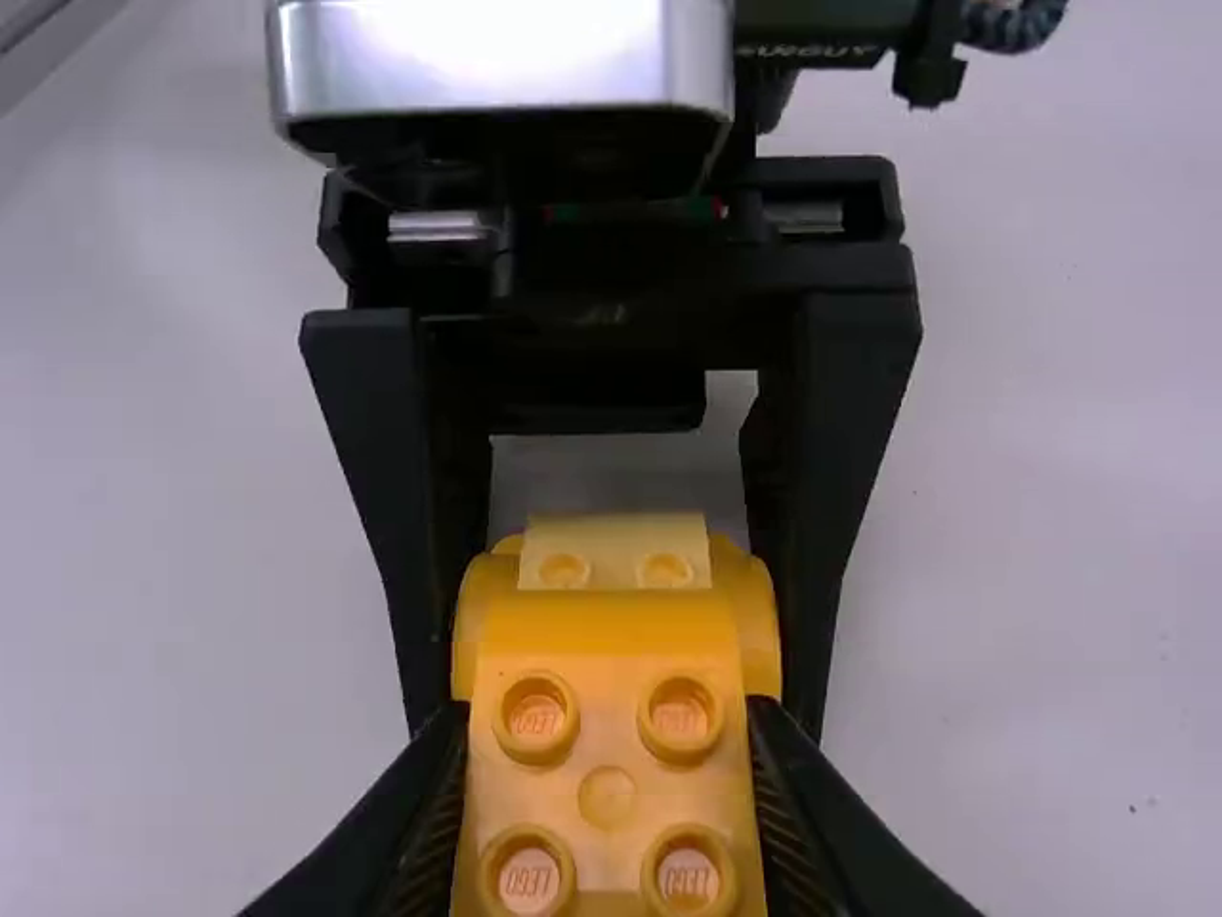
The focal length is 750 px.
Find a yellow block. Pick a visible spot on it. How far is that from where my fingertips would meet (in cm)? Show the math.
Where the fingertips would meet: at (618, 742), depth: about 9.5 cm
Yellow block: at (617, 635), depth: about 9.5 cm
Ahead = object depth - fingertip depth = 9.5 - 9.5 = 0.0 cm
Right of the fingertips: about 0.0 cm
Down from the fingertips: about -1.4 cm
Distance = sqrt(ahead^2 + right^2 + down^2) = sqrt(0.0^2 + 0.0^2 + (-1.4)^2) = 1.4 cm
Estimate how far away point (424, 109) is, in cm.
6.3
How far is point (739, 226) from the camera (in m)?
0.12
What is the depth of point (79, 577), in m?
0.17
